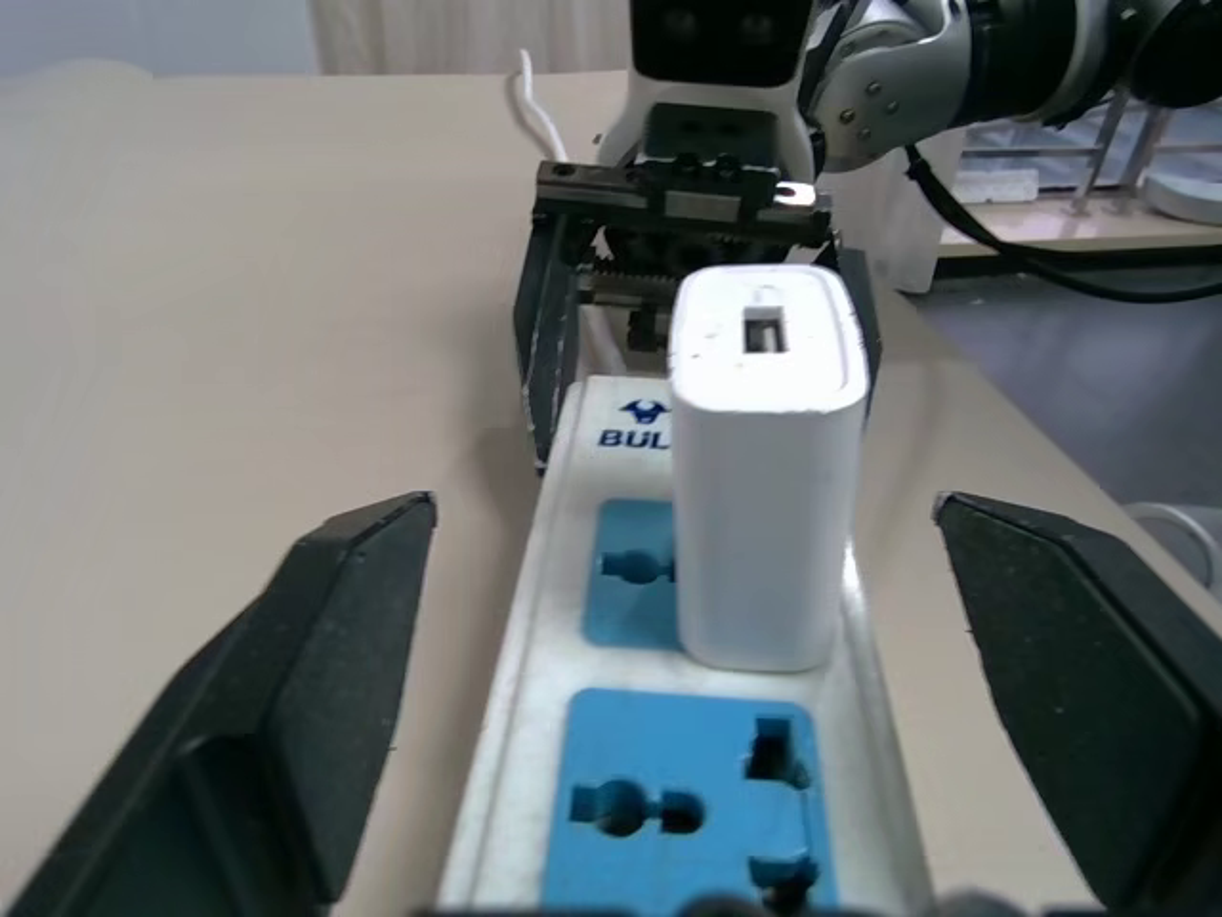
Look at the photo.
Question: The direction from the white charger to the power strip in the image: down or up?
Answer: Down

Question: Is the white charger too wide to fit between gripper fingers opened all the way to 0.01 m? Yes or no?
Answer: Yes

